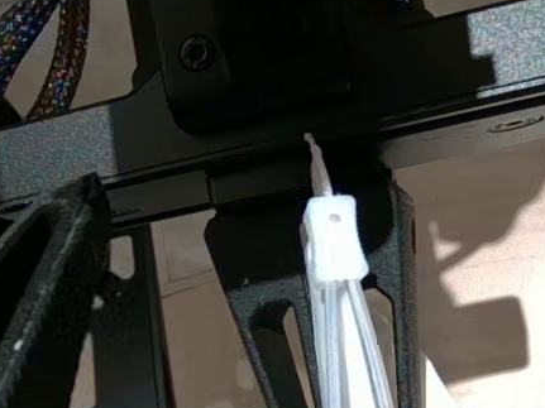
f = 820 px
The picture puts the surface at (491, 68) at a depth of 0.159 m.
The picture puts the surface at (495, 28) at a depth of 0.161 m.
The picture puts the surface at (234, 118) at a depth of 0.165 m.
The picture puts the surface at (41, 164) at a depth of 0.174 m.
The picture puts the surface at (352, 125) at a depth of 0.164 m.
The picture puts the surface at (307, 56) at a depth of 0.161 m.
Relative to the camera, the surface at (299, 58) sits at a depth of 0.161 m.
